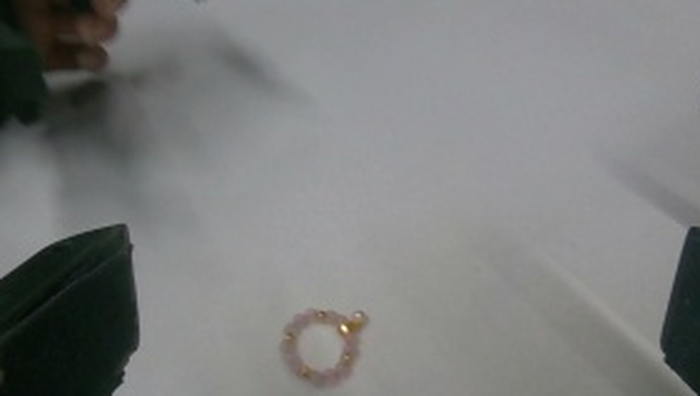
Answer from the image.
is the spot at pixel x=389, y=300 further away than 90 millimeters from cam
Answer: Yes
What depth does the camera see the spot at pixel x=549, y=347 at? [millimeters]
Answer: 170 millimeters
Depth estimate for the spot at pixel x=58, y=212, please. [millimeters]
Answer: 249 millimeters
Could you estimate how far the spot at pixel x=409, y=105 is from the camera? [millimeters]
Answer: 277 millimeters
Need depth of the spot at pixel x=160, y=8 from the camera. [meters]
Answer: 0.414 meters
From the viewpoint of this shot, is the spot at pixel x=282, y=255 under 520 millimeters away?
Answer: Yes
